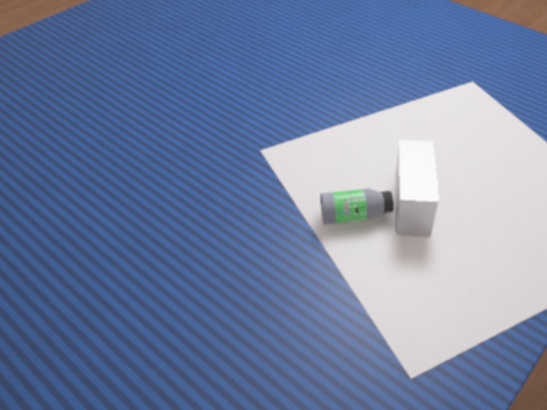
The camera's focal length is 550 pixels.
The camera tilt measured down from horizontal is 46°.
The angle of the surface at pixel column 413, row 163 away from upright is 90°.
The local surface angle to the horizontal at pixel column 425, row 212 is 90°.
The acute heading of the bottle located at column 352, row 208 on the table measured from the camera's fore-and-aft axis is 89°.
